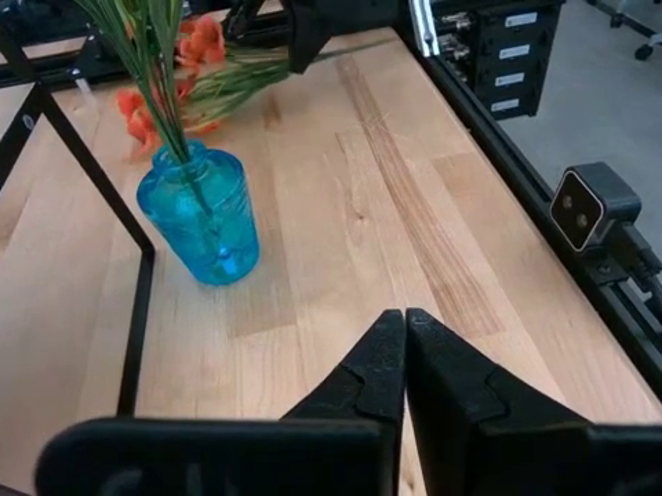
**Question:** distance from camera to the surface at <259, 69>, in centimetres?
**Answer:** 51.4cm

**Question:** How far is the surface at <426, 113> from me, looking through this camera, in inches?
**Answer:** 18.1in

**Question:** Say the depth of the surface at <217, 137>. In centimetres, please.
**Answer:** 47.7cm

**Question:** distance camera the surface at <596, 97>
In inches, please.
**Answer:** 75.9in

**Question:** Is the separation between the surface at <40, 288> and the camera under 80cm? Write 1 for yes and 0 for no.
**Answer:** 1

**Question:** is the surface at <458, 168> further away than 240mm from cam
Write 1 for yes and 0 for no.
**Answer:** 1

